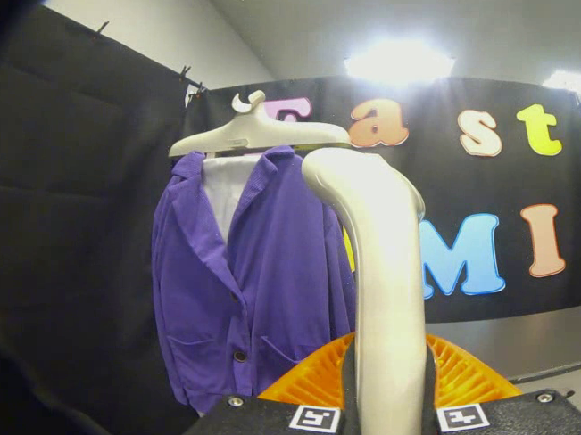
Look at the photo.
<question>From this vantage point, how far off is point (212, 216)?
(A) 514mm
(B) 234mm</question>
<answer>A</answer>
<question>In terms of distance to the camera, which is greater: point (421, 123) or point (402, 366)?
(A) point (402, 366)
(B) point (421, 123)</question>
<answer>B</answer>
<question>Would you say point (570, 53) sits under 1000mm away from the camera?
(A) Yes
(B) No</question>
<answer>B</answer>
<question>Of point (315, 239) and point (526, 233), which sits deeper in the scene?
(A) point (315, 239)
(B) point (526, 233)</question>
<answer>B</answer>
